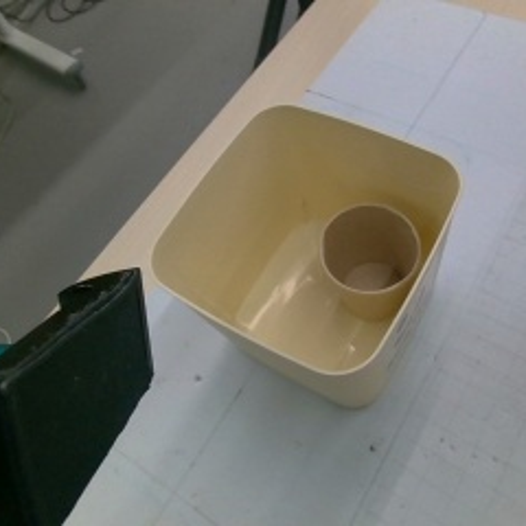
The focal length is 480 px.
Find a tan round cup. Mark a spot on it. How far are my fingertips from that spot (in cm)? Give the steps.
Where the fingertips would meet: at (369, 294), depth ≈ 11.4 cm
Tan round cup: at (369, 250), depth ≈ 40.2 cm
Forward = object depth - fingertip depth = 40.2 - 11.4 = 28.8 cm
Right of the fingertips ≈ 2.4 cm
Down from the fingertips ≈ -1.8 cm
Straight-line distance = √(forward² + right² + down²) = √(28.8² + 2.4² + (-1.8)²) = 29.0 cm
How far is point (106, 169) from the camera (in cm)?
138.4
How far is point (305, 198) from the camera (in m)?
0.427
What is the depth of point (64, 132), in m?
1.468
